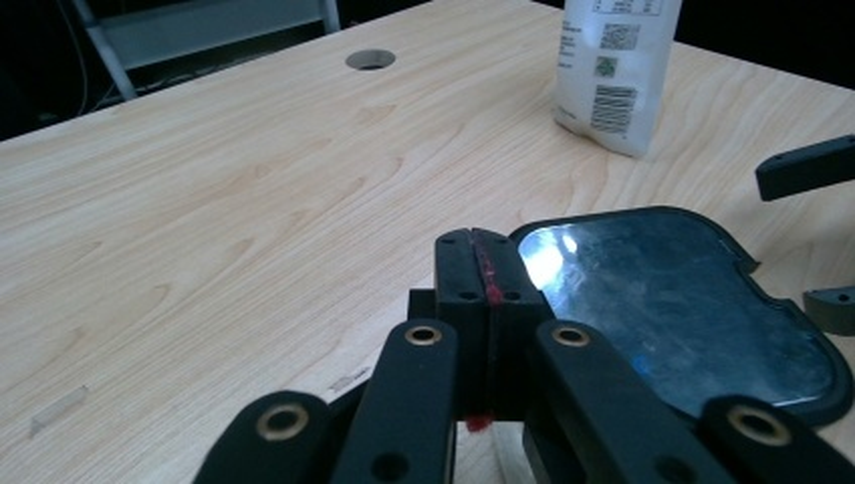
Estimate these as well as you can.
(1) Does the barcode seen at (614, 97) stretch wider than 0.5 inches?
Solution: Yes
